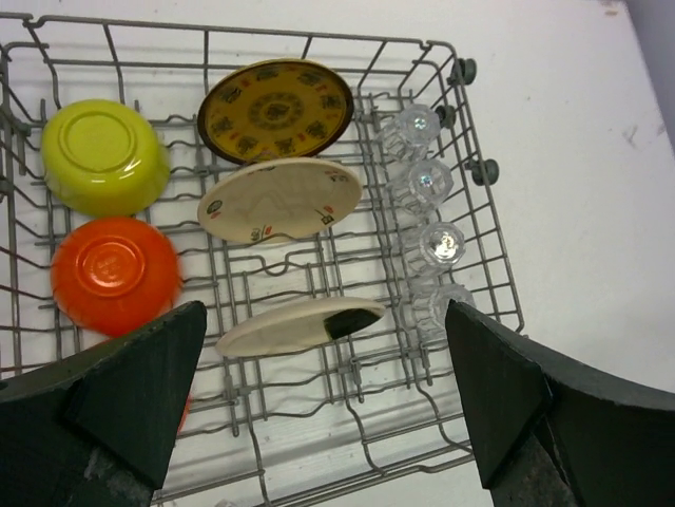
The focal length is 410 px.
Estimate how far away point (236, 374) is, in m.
0.407
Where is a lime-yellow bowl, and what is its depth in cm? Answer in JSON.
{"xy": [103, 155], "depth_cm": 35.4}
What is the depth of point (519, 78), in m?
0.611
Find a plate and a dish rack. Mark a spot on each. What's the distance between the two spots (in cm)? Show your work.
Plate: at (296, 198), depth ~ 40.3 cm
Dish rack: at (341, 417), depth ~ 43.2 cm
Offset in the image plane ~ 23.1 cm
Depth offset = 43.2 - 40.3 = 2.9 cm
Distance = sqrt(offset in the image plane**2 + depth offset**2) = sqrt(23.1**2 + 2.9**2) = 23.3 cm
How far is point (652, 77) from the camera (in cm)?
73.9
